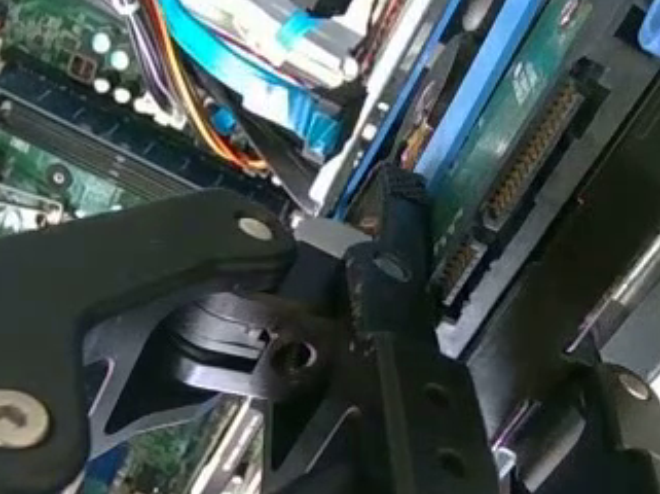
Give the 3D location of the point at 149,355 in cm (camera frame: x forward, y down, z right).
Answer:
(10.4, 1.4, -2.2)

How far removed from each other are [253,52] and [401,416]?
0.774ft

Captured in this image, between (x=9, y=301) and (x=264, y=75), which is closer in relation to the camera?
(x=9, y=301)

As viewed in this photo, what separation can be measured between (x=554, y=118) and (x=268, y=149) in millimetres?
197

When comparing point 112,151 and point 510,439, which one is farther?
point 112,151

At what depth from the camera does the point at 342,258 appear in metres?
0.12

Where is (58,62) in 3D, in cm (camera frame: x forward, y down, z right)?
(36.1, -7.7, -11.4)

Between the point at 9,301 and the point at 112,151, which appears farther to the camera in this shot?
the point at 112,151

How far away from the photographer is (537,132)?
4.49 inches

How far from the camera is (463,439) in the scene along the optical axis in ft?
0.27

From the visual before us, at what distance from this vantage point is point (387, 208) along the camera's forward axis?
0.14 m

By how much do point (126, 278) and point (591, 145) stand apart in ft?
0.21

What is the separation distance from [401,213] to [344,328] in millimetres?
36

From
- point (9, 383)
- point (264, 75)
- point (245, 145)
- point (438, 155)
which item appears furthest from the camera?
point (245, 145)

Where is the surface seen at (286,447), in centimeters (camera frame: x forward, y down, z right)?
(10.7, 2.6, -0.6)

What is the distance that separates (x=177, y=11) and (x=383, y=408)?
132 millimetres

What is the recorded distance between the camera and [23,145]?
38.3cm

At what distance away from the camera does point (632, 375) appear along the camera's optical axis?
0.12m

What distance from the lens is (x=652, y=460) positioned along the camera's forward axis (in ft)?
0.31

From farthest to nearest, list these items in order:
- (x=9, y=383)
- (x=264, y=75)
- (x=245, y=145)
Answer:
(x=245, y=145) → (x=264, y=75) → (x=9, y=383)

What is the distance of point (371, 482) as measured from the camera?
0.259 feet

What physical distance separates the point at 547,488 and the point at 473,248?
0.04 m

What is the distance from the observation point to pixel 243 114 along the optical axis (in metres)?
0.31
